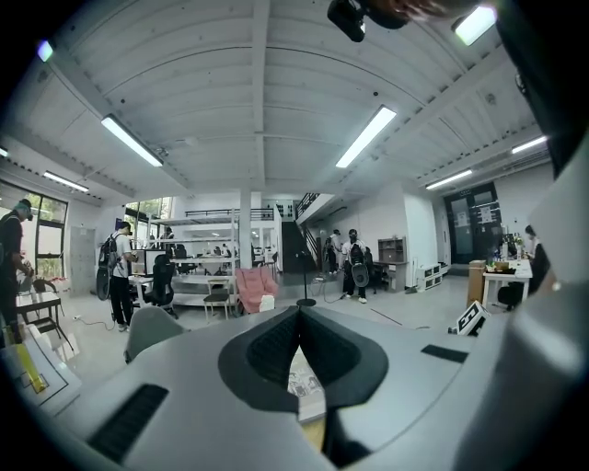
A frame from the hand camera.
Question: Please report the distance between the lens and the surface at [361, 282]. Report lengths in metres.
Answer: 2.72

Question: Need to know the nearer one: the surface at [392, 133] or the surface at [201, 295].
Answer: surface at [392, 133]

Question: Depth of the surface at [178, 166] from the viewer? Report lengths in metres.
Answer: 2.15

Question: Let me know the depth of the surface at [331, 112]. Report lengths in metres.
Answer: 1.43

